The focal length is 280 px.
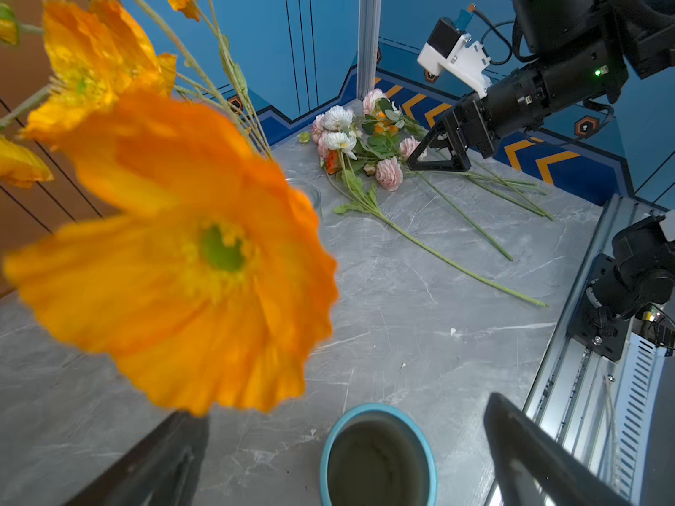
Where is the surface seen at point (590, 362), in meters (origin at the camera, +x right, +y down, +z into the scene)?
(0.384, 0.154, 0.418)

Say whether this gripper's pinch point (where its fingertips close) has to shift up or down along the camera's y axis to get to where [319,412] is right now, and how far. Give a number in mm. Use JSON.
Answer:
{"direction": "down", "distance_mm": 151}

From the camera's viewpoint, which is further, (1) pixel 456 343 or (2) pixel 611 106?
(2) pixel 611 106

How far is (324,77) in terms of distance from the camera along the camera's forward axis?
0.808m

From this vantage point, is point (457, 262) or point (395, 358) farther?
point (457, 262)

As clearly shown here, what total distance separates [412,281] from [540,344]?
0.215 m

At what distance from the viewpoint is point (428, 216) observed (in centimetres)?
59.6

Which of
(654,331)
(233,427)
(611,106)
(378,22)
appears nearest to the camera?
(233,427)

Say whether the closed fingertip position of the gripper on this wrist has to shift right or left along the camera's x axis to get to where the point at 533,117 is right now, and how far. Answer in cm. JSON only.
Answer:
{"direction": "right", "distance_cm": 20.8}

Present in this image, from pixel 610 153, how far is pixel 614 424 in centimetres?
52.9

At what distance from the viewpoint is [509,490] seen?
8.3cm

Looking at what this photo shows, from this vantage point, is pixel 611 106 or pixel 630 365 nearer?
pixel 630 365

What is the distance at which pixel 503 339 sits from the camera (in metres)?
0.440

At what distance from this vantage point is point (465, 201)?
620mm

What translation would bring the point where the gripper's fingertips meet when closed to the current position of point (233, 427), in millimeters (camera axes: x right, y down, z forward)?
(-138, 163, 285)

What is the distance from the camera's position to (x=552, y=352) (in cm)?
42.8

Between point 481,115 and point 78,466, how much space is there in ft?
2.017

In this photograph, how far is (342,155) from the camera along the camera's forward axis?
59.9cm

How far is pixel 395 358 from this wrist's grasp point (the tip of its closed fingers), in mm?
355

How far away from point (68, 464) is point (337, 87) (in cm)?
93.6

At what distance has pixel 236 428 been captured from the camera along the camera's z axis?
37.9 cm

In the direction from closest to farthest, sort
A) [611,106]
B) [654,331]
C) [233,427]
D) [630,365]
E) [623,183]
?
[233,427]
[630,365]
[654,331]
[611,106]
[623,183]

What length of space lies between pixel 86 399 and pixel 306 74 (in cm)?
77.6

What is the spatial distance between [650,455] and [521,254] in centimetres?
30.4

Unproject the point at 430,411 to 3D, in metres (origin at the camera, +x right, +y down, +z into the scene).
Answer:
(0.127, 0.201, 0.384)

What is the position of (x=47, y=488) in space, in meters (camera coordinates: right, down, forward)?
(-0.338, 0.258, 0.349)

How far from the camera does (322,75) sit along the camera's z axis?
2.627 feet
